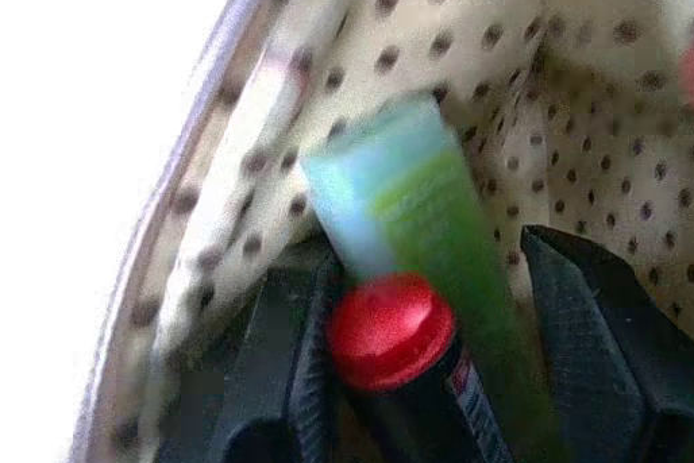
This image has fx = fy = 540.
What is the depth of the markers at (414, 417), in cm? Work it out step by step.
Actual span ≈ 1.8 cm
Endpoints: (374, 435), (482, 388)
Apparent span = √((482 - 374)² + (435 - 388)²) = 118 px
Depth = focal length × actual span / apparent span = 540 × 1.8 / 118 = 8.2 cm
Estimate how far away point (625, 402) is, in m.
0.06
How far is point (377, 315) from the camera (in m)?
0.07
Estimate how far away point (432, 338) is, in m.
0.07
